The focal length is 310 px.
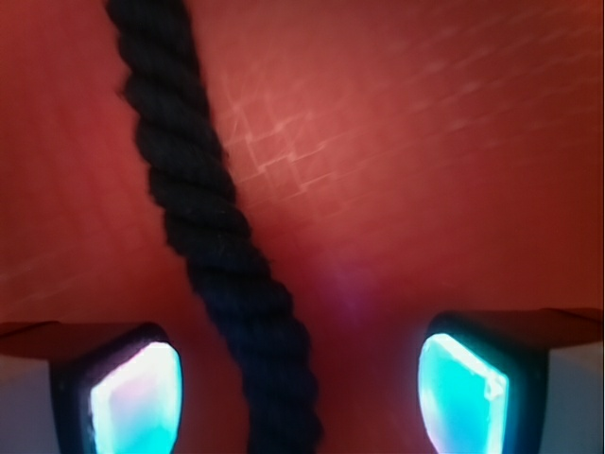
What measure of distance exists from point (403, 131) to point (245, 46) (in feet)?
0.18

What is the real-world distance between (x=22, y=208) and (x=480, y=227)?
14.4 cm

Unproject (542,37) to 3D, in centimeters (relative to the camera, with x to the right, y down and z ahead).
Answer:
(9.0, -6.8, 9.7)

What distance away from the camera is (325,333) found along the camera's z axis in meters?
0.10

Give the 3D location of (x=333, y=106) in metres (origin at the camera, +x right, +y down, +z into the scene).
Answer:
(0.014, -0.038, 0.094)

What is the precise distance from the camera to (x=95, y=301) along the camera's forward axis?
0.09 meters

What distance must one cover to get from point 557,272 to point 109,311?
151mm

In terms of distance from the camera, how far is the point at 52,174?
0.289 feet

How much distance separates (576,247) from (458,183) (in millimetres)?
54

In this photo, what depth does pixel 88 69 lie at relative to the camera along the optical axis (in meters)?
0.09

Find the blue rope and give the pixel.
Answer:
(213, 237)

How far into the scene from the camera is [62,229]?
8.9 centimetres

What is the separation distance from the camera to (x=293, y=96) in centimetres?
9.2

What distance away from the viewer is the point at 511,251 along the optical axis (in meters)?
0.10

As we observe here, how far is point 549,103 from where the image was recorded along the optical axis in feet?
0.33
